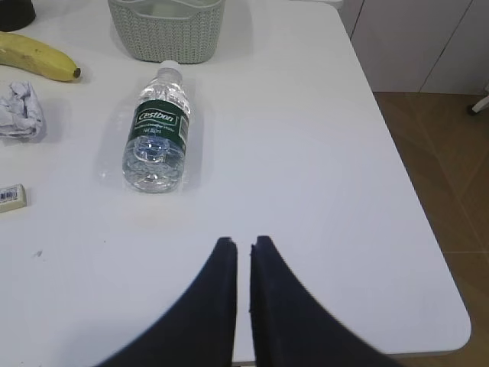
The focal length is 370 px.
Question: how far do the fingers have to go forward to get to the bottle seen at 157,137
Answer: 25 centimetres

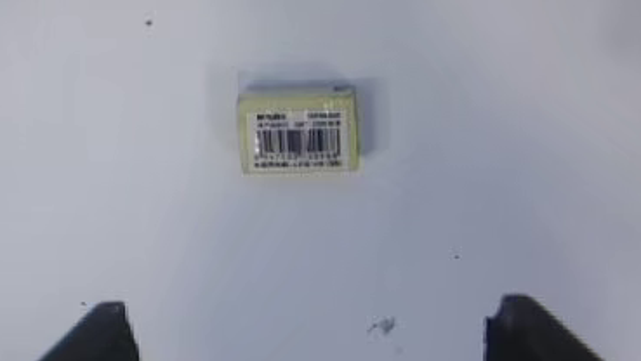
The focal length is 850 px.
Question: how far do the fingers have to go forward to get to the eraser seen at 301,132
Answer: 11 centimetres

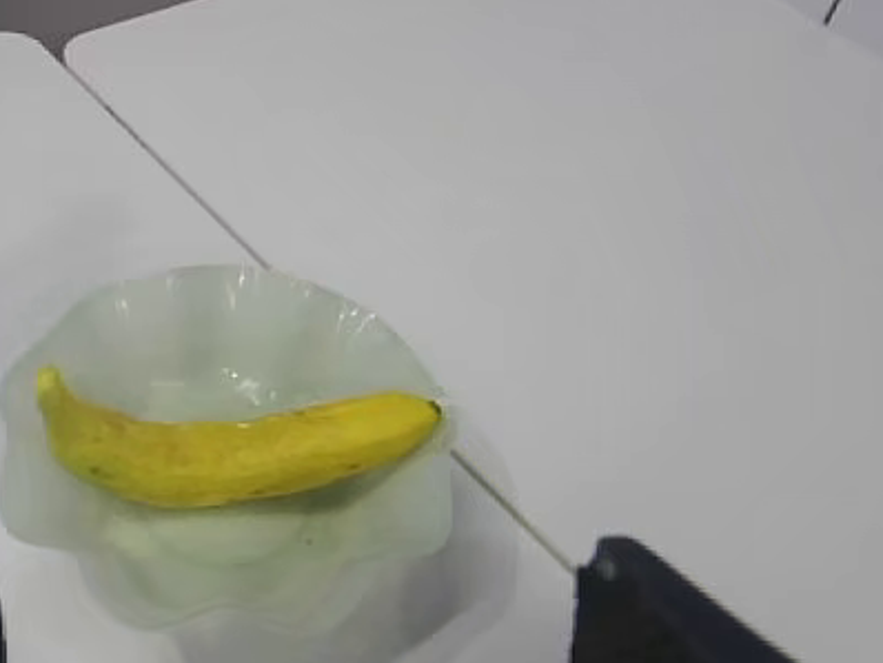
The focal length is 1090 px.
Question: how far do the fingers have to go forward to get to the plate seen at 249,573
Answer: 30 centimetres

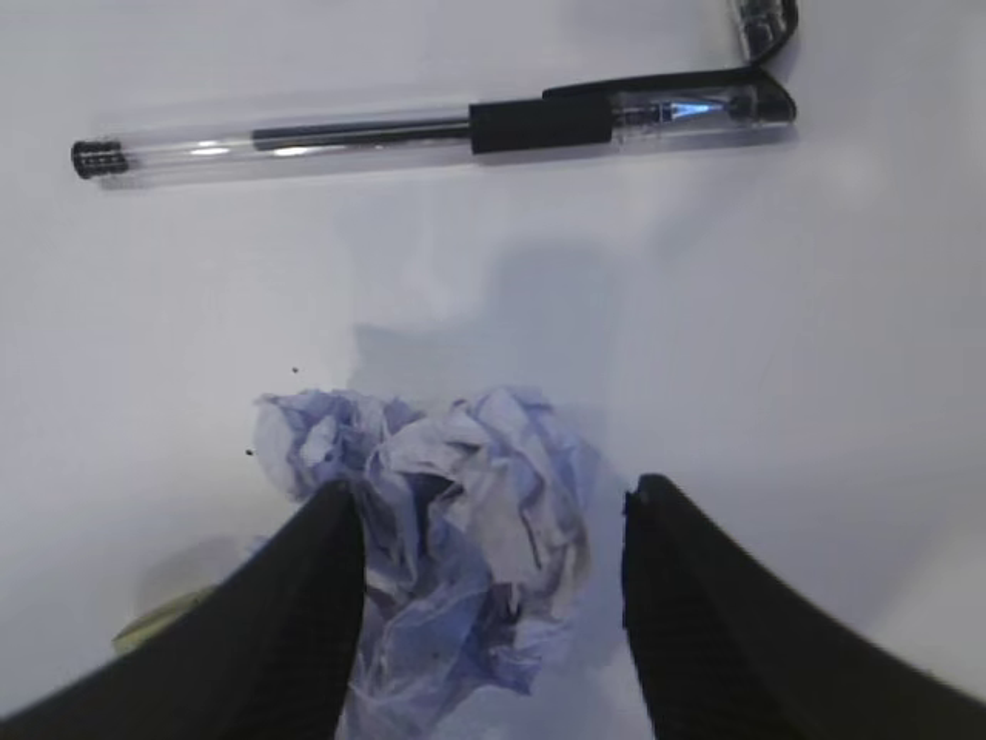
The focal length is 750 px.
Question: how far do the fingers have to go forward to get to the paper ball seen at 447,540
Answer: 1 centimetre

